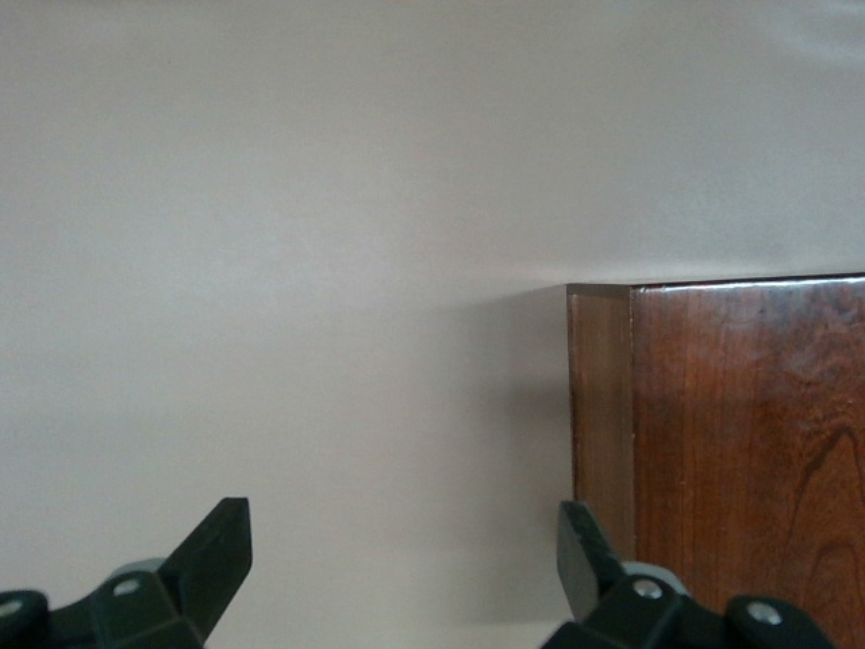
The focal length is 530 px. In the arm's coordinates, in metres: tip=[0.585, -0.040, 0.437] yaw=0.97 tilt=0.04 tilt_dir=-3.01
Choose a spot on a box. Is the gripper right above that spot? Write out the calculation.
Box: pixel (730, 446)
Going straight down, the gripper lands at: (439, 362)
Gap right in the image ~ 0.225 m
Gap up in the image ~ -0.042 m
Image right, in the arm's axes = (cos(yaw), sin(yaw)) = (cos(0.97), sin(0.97)) = (0.565, 0.825)
Image up, in the arm's axes = (-sin(yaw), cos(yaw)) = (-0.825, 0.565)
Move = gap right * image right + gap up * image up = 0.225 * (0.565, 0.825) + (-0.042) * (-0.825, 0.565) = (0.162, 0.162) m
Goal = tip + move = (0.585, -0.040) + (0.162, 0.162) = (0.747, 0.122) m
Distance to move = sqrt(0.162**2 + 0.162**2) = 0.229 m
Lined up (within 0.02 m)? 0.229 >= 0.02, so no
